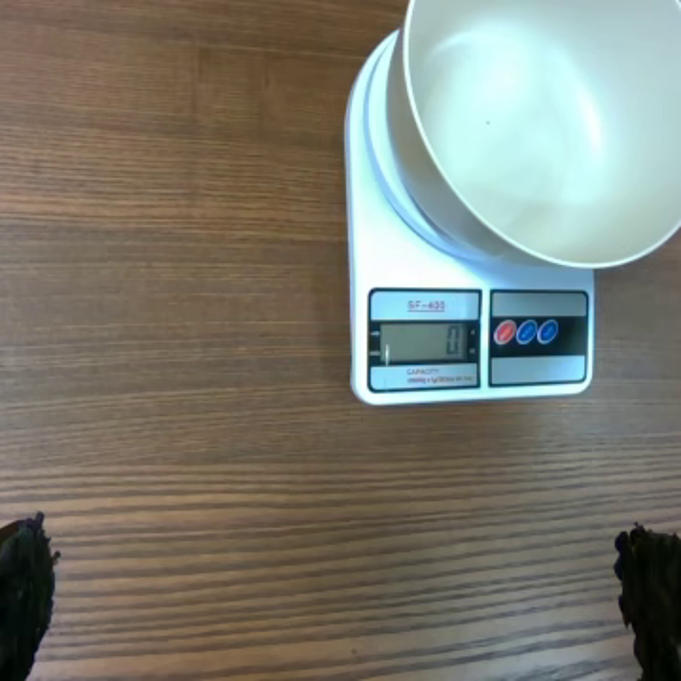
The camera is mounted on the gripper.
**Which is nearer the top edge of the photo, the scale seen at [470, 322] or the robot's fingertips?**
the scale seen at [470, 322]

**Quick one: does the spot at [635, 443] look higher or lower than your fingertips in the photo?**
higher

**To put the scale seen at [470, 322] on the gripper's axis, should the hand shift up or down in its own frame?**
down

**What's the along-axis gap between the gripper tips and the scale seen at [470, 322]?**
241 millimetres

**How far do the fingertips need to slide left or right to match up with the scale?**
66 millimetres to the right

